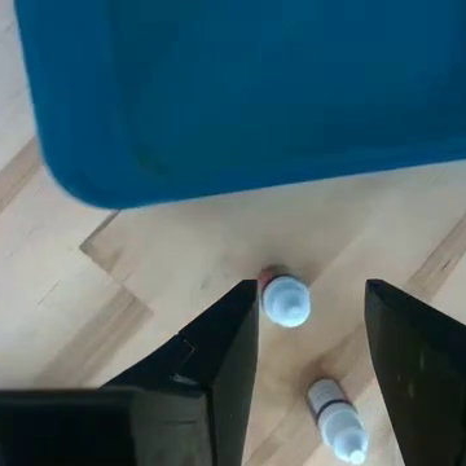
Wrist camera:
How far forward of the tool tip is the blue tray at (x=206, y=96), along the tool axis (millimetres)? around 95 mm
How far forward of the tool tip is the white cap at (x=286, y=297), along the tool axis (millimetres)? around 39 mm
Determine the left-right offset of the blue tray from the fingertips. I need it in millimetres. left by 43 mm
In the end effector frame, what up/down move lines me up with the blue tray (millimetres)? up by 47 mm
